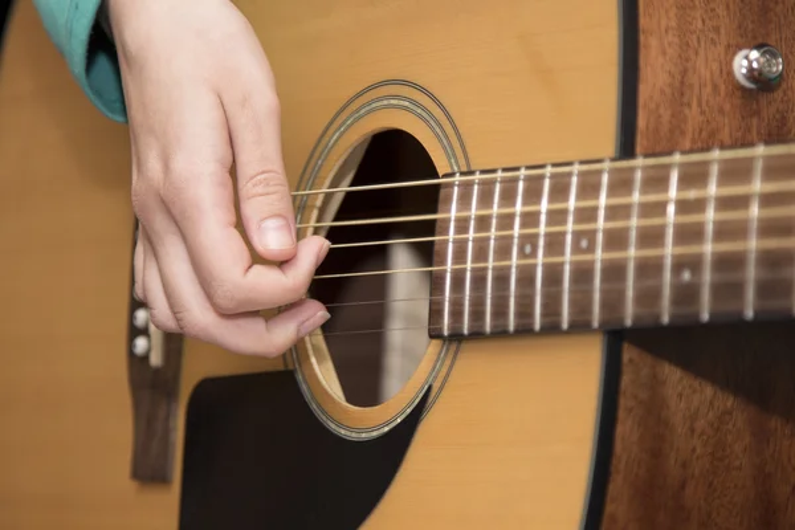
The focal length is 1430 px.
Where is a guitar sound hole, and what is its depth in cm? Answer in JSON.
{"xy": [380, 300], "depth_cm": 53.1}
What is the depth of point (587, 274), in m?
0.42
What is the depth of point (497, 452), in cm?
44.0
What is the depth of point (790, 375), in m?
0.42
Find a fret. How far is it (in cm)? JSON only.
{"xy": [753, 237], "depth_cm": 39.4}
